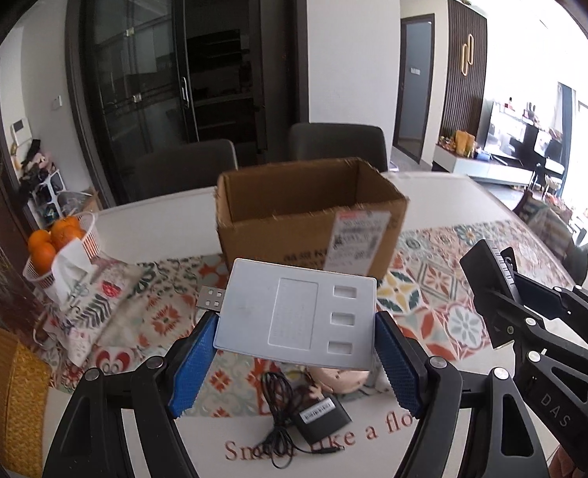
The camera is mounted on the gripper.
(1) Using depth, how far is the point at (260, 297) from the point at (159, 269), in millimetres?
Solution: Straight line: 385 mm.
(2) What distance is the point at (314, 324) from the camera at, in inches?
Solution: 4.2 in or so.
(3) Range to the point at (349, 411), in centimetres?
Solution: Looks like 22.2 cm.
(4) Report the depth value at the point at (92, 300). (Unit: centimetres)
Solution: About 28.2 cm from the camera.
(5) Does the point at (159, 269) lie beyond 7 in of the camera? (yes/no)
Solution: Yes
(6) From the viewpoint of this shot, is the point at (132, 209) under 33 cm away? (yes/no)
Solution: No
